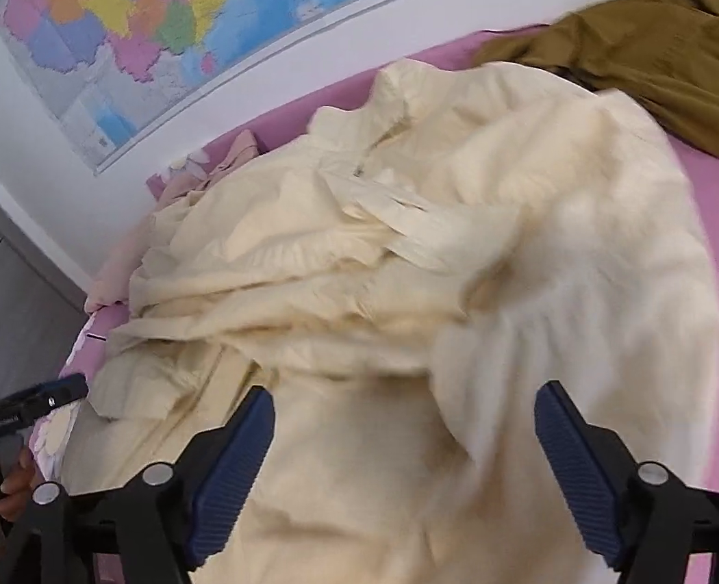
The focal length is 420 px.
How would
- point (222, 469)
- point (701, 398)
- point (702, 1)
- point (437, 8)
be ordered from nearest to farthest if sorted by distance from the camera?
point (222, 469) → point (701, 398) → point (702, 1) → point (437, 8)

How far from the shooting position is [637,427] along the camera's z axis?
13.3 centimetres

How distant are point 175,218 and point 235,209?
11.4 cm

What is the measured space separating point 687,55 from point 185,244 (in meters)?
0.46

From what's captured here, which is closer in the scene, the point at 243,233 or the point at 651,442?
the point at 651,442

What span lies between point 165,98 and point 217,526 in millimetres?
676

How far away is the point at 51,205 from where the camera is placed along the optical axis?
102.8 cm

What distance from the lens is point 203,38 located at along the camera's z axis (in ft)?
1.52

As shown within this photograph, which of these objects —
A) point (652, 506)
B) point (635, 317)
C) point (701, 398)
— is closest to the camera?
point (652, 506)

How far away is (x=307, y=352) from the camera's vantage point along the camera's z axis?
24.6 cm

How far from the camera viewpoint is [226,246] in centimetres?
32.0

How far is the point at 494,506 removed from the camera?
0.514 ft

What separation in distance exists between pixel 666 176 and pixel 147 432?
1.267ft

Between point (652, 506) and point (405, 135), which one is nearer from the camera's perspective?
point (652, 506)

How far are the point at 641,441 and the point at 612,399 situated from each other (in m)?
0.02

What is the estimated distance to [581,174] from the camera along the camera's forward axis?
0.685 feet

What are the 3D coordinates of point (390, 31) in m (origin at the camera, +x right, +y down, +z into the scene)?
(0.028, -0.284, 0.396)

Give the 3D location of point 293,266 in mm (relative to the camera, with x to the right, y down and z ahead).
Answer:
(-43, -16, 270)

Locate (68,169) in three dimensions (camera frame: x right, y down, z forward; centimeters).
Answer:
(-73.1, -29.1, 83.0)

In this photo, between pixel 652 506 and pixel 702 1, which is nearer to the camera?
pixel 652 506

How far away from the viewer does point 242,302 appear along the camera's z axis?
282 millimetres

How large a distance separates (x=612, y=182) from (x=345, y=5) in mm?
358

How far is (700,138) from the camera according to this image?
0.21 meters
